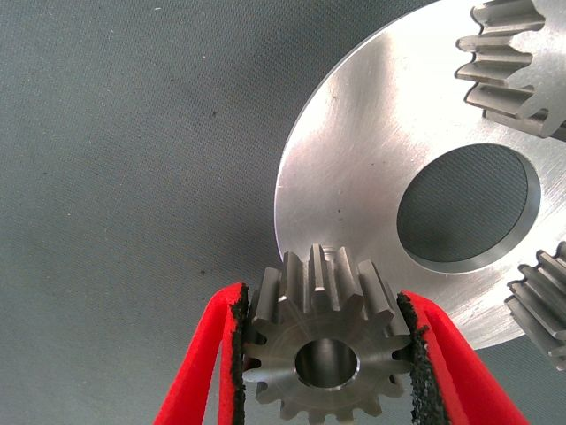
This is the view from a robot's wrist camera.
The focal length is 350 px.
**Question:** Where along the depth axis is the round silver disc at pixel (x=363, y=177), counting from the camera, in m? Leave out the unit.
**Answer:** 0.112

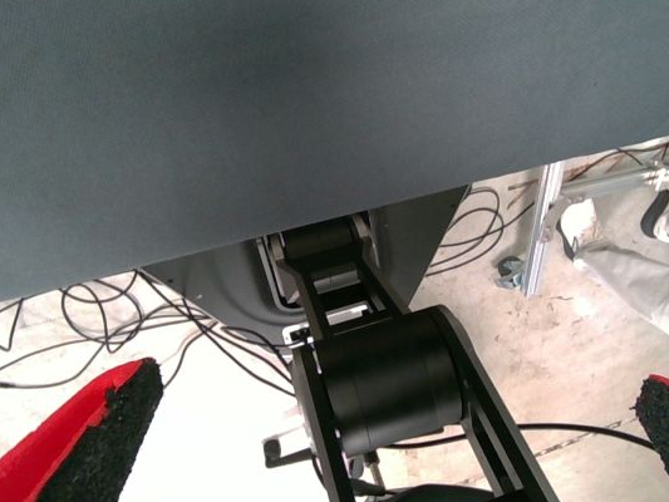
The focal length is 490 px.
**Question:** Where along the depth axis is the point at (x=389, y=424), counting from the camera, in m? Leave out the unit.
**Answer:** 0.447

